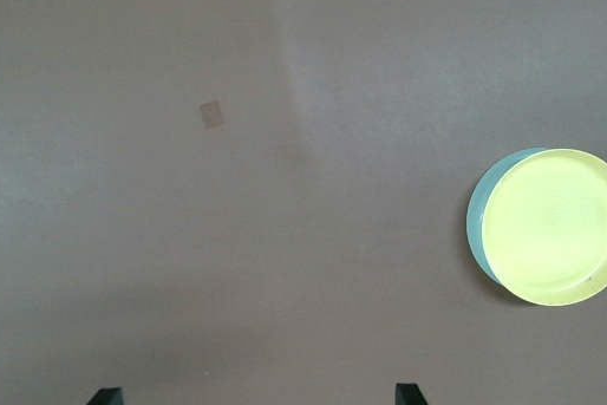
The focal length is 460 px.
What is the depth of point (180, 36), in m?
0.539
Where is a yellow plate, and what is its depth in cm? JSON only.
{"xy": [559, 228], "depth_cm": 55.3}
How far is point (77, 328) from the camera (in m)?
0.562
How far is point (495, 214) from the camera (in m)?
0.551
